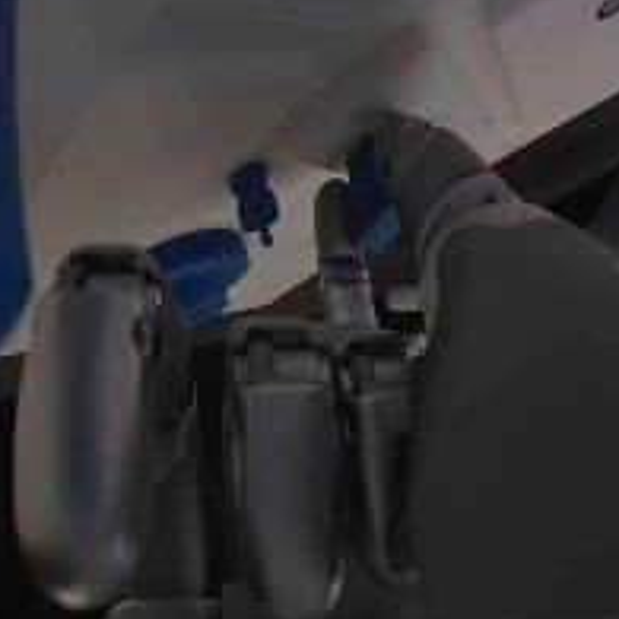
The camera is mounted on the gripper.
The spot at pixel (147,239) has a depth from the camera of 15.6 cm.
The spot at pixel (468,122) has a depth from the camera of 16.1 cm.
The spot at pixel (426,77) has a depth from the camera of 11.9 cm.
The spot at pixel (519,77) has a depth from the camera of 13.0 cm.
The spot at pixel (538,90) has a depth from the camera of 14.8 cm.
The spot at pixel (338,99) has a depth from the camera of 11.5 cm.
